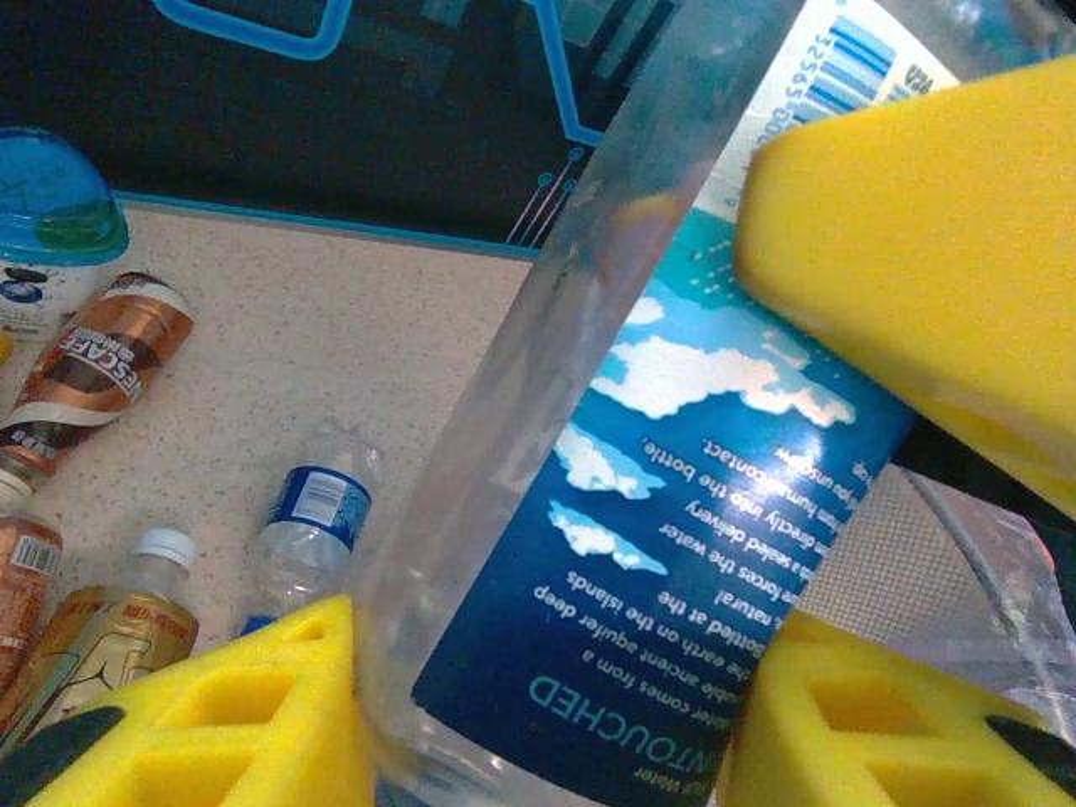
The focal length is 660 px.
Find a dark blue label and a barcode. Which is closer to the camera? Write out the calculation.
Dark blue label: at (320, 496), depth ≈ 40.2 cm
Barcode: at (846, 84), depth ≈ 6.5 cm
Comparison: 6.5 < 40.2
Answer: barcode
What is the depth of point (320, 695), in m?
0.067
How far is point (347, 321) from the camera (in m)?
0.570
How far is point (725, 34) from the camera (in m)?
0.071
